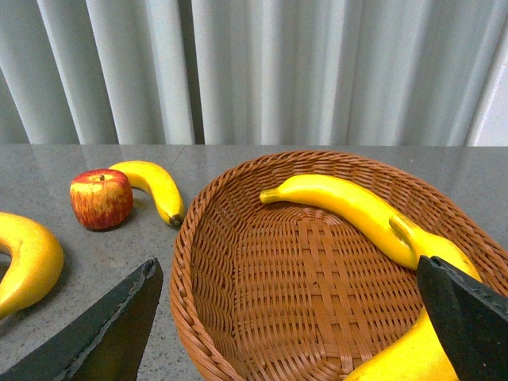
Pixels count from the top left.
1. Find x, y, z, in metres, such that the yellow banana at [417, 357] is at the fingertip point plus (x, y, z) along the camera axes x right, y down, z forward.
(0.085, 0.071, 0.079)
2. Quick one: the apple relative to the gripper fingertips, in metres, axes x right, y down, z forward?
(-0.181, -0.025, 0.256)
